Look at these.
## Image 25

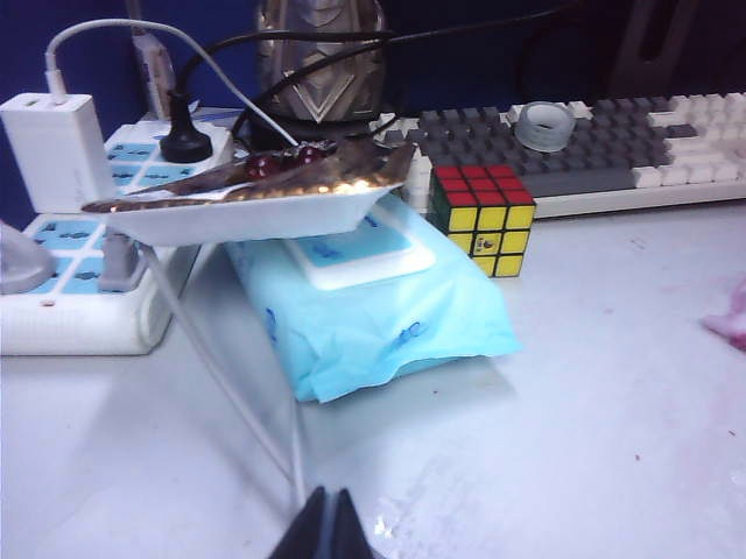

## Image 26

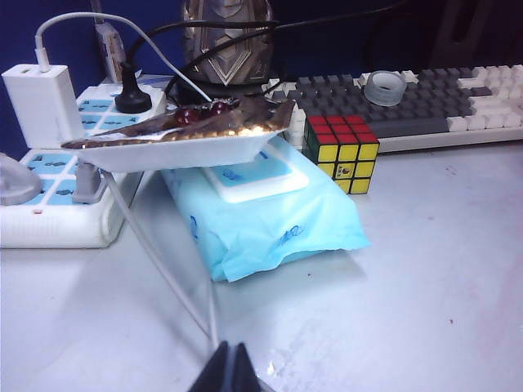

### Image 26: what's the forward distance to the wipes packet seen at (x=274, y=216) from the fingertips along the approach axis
About 14.8 centimeters

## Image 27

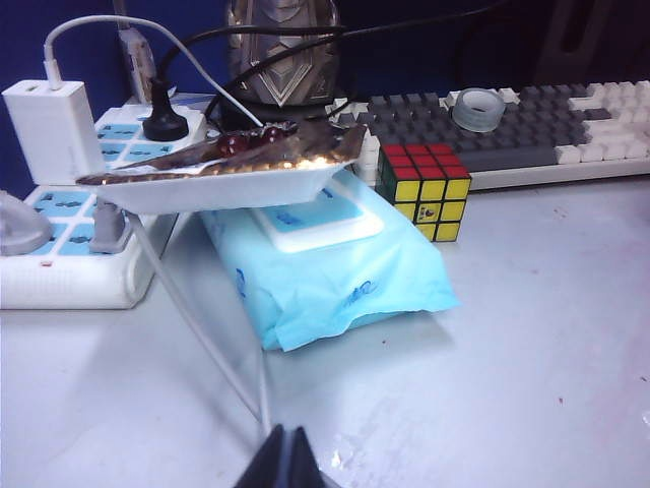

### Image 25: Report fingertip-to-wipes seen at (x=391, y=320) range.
About 15.4 centimeters

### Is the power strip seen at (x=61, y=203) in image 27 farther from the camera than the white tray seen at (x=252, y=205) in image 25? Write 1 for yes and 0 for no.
1

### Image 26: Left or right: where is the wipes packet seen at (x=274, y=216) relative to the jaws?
Right

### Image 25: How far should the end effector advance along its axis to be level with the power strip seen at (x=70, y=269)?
About 19.7 centimeters

